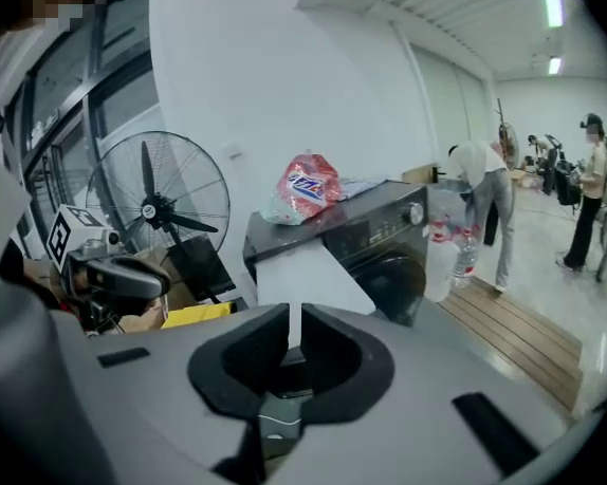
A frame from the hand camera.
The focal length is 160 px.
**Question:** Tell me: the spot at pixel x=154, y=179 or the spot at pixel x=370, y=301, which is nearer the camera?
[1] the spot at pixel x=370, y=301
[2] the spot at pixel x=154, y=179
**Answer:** [1] the spot at pixel x=370, y=301

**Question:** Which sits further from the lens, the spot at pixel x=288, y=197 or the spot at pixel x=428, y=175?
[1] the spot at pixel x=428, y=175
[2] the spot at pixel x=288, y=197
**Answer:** [1] the spot at pixel x=428, y=175

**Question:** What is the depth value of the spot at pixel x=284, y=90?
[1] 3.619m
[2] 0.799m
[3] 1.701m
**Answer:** [2] 0.799m

